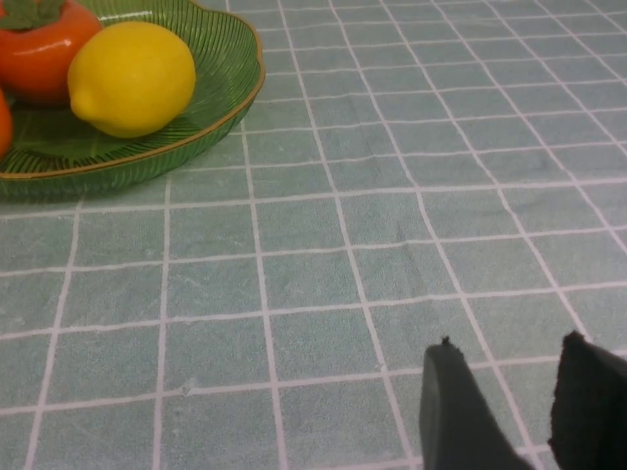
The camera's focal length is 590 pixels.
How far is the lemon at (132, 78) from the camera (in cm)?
37.7
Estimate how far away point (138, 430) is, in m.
0.236
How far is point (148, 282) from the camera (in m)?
0.295
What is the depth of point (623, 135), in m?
0.390
